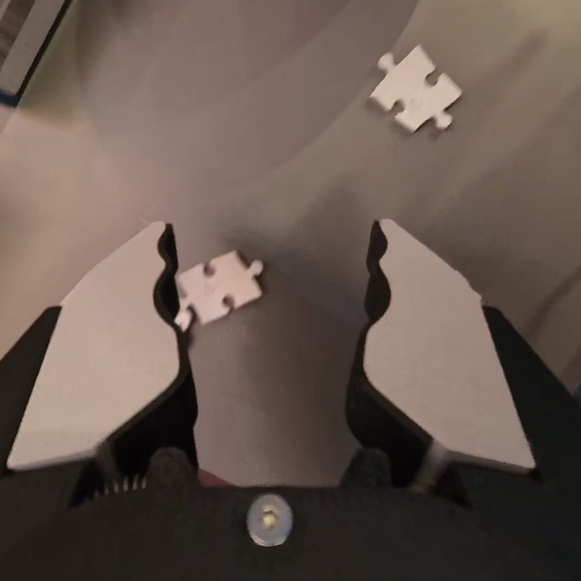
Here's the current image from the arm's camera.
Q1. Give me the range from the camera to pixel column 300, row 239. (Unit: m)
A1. Approximately 0.172 m

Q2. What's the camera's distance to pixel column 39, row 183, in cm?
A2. Approximately 16.2 cm

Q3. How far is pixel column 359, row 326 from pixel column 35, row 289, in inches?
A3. Approximately 5.9 in

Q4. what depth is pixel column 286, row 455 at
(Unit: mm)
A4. Approximately 190 mm

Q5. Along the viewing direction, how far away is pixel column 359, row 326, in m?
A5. Approximately 0.180 m

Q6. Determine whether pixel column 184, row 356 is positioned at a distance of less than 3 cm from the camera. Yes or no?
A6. No

